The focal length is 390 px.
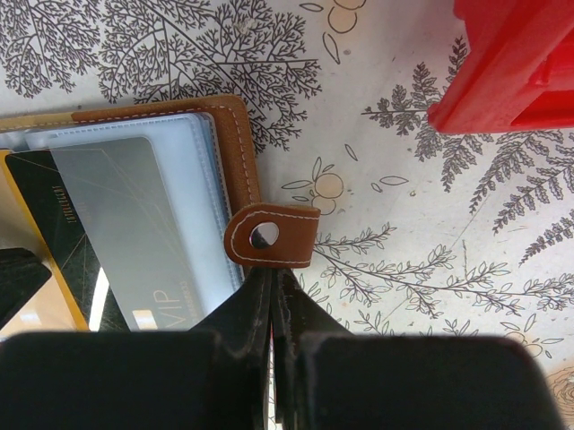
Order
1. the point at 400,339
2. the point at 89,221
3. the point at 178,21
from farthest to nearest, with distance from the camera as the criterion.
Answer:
the point at 89,221 > the point at 178,21 > the point at 400,339

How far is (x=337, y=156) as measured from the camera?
131 millimetres

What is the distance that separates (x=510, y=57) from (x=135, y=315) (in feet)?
0.49

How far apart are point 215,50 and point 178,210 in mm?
53

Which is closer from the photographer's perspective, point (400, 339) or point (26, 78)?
point (400, 339)

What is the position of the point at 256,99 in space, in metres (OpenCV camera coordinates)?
(-0.010, -0.037, 0.124)

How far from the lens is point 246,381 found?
1.85 inches

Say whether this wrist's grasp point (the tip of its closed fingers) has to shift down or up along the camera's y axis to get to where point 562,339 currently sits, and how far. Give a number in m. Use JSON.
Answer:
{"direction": "down", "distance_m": 0.031}

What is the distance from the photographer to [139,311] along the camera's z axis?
0.505ft

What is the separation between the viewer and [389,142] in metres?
0.13

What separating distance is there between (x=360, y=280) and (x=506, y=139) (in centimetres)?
7.1

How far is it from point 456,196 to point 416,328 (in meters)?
0.06

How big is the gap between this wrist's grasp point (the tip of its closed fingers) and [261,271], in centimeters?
2.4

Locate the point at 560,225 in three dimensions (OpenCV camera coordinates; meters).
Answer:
(0.096, 0.004, 0.138)

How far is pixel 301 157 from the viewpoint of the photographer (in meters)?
0.13

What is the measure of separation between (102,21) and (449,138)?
0.11 meters

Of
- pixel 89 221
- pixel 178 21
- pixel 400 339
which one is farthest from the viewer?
pixel 89 221

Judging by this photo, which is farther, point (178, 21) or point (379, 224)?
point (379, 224)

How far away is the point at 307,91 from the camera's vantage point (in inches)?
4.81

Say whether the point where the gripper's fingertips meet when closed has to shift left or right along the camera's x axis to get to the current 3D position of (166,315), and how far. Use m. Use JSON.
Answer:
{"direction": "left", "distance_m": 0.043}

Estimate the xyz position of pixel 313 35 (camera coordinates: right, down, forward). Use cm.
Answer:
(0.8, -5.3, 11.5)

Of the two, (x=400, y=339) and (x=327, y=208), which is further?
(x=327, y=208)

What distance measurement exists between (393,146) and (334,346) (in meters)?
0.11

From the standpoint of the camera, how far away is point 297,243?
0.415 feet

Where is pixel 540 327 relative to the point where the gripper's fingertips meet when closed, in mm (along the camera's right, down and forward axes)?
(109, 26, 10)

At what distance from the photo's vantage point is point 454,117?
0.284 feet

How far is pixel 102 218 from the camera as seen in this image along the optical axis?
0.441 ft
